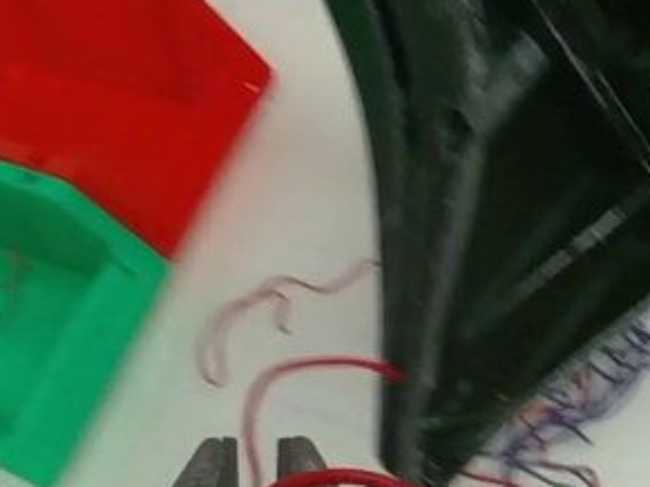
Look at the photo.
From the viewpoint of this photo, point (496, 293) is 20.0 cm away.
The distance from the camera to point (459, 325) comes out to 19.7 cm.
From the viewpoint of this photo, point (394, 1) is 18.3 cm away.
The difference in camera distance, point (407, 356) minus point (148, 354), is -26.5 cm.
